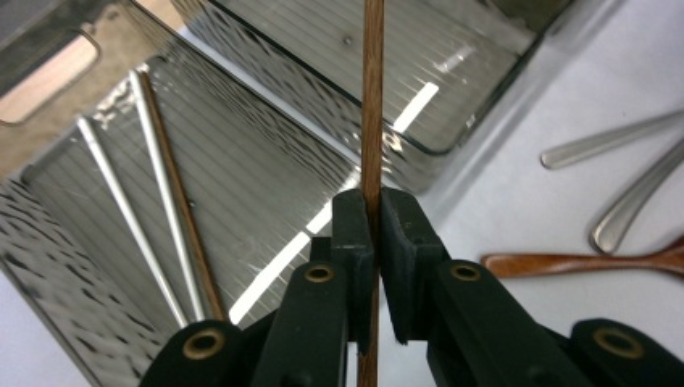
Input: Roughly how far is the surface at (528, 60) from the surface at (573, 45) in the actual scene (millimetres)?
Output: Around 126 mm
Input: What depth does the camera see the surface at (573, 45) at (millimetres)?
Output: Around 282 mm
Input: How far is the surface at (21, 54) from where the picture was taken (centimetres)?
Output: Around 23.1 cm
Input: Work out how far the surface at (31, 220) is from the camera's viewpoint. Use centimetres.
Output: Around 23.4 cm
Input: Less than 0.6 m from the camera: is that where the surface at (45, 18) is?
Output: Yes
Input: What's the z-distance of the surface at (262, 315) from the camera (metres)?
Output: Around 0.230 m
